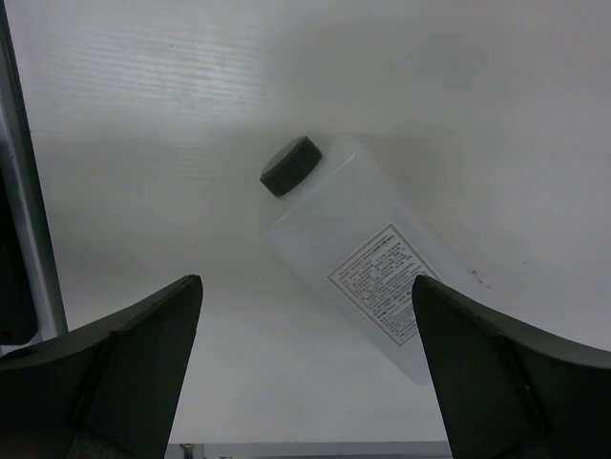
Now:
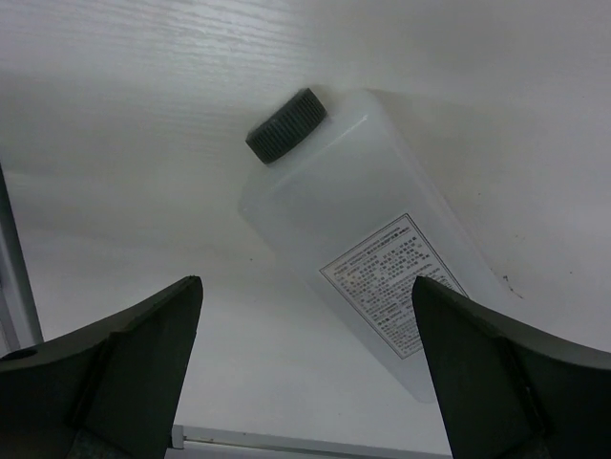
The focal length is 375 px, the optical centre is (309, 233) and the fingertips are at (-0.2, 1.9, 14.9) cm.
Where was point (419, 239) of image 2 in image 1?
[402, 243]
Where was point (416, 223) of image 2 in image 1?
[399, 231]
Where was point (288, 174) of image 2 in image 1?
[296, 204]
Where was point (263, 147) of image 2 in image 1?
[274, 185]
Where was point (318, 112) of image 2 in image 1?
[315, 155]
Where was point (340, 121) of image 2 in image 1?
[333, 160]
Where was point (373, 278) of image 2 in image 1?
[370, 279]
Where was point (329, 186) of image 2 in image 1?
[330, 210]
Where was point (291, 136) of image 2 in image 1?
[296, 175]
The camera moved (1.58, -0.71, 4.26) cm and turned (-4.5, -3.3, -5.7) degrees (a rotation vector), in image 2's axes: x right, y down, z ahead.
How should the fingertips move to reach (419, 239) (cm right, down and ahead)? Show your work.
In image 1: (402, 243)
Lens distortion: small
Corrected for the turn = (402, 243) rotated by (4.5, 3.3, 5.7) degrees = (425, 224)
Shift in y = 224 - 239 = -15 px
Pixels from centre = 224 - 233 = -9 px
Depth = (focal length * move down - pixels from centre * move ahead) / shift = (375 * (-0.71) - (-9) * 4.26) / (-15) = (-266.25 - (-38.34)) / (-15) = -227.91 / (-15) = 15.2 cm
Right of the camera = (x - centre x) * depth / focal length = (419 - 309) * 15.2 / 375 = 4.5 cm
Down from the camera = (y - centre y) * depth / focal length = (239 - 233) * 15.2 / 375 = 0.2 cm
Offset = (right, down, depth) - fingertips = (4.5, 0.2, 15.2) - (-0.2, 1.9, 14.9) = (4.7, -1.7, 0.3) cm
If I closed now, would that point be between the fingertips? maybe
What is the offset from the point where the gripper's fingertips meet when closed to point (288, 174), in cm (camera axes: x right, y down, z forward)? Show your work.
In image 1: (296, 204)
Lens distortion: small
Corrected for the turn = (296, 204) rotated by (4.5, 3.3, 5.7) degrees = (322, 174)
Shift in x = 322 - 288 = 34 px
Pixels from centre = 322 - 309 = 13 px
Depth = (focal length * move right - pixels from centre * move ahead) / shift = (375 * 1.58 - 13 * 4.26) / 34 = (592.5 - 55.38) / 34 = 537.12 / 34 = 15.8 cm
Right of the camera = (x - centre x) * depth / focal length = (288 - 309) * 15.8 / 375 = -0.9 cm
Down from the camera = (y - centre y) * depth / focal length = (174 - 233) * 15.8 / 375 = -2.5 cm
Offset = (right, down, depth) - fingertips = (-0.9, -2.5, 15.8) - (-0.2, 1.9, 14.9) = (-0.7, -4.4, 0.9) cm
If I closed now, would that point be between the fingertips? no
